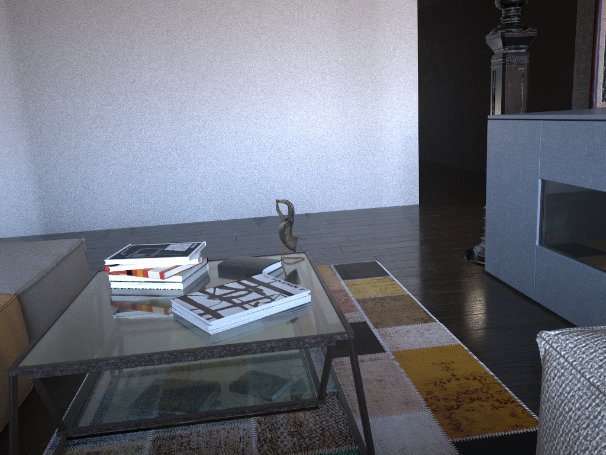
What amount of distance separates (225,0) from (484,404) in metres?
3.89

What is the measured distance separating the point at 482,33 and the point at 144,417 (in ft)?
21.6

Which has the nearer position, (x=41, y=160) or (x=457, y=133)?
(x=41, y=160)

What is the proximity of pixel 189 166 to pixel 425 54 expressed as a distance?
543 centimetres

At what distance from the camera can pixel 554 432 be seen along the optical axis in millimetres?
540

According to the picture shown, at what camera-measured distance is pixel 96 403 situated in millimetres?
1373

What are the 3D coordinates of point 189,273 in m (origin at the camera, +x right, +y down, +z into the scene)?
(-0.35, 0.13, 1.64)

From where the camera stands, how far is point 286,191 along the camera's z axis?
4777 mm

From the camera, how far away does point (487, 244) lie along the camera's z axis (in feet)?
9.18

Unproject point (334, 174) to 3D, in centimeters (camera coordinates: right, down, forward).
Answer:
(28, -52, 480)

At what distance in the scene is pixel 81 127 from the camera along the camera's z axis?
4.43m

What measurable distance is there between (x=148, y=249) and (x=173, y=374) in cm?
42

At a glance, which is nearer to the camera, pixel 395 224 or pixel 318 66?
pixel 395 224

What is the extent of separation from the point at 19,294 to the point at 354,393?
1.22m

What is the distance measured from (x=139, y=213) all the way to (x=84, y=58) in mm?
1351

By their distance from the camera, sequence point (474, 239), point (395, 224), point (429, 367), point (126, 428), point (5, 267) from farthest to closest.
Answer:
point (395, 224) → point (474, 239) → point (5, 267) → point (429, 367) → point (126, 428)

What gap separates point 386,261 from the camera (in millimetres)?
3181

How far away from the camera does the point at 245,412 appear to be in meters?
1.26

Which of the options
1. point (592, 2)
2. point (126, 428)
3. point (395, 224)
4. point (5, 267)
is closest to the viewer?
point (126, 428)

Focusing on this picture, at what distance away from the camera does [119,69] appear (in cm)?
438

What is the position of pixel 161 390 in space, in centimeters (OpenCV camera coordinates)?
(-38, 43, 142)

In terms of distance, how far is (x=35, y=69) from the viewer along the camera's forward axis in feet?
14.1
